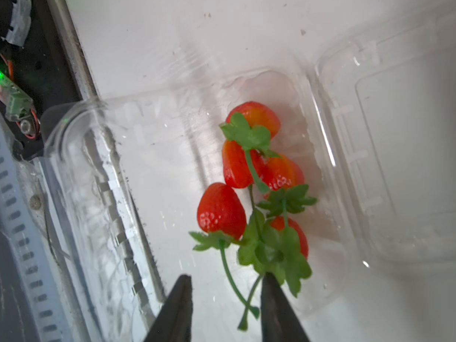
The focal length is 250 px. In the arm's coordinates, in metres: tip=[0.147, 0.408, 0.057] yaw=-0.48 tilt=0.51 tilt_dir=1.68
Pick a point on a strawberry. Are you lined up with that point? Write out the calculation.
Strawberry: pixel (220, 213)
Going straight down, the gripper lands at: (233, 261)
Error right in the picture: about -0.004 m
Error up in the picture: about 0.024 m
Picture right, in the arm's axes = (cos(yaw), sin(yaw)) = (cos(-0.48), sin(-0.48)) = (0.887, -0.462)
Picture up, in the arm's axes = (-sin(yaw), cos(yaw)) = (0.462, 0.887)
Move = error right * picture right + error up * picture up = -0.004 * (0.887, -0.462) + 0.024 * (0.462, 0.887) = (0.008, 0.023) m
Goal = tip + move = (0.147, 0.408) + (0.008, 0.023) = (0.155, 0.431) m
Distance to move = sqrt(0.008^2 + 0.023^2) = 0.024 m
Lined up (within 0.02 m)? 0.024 >= 0.02, so no
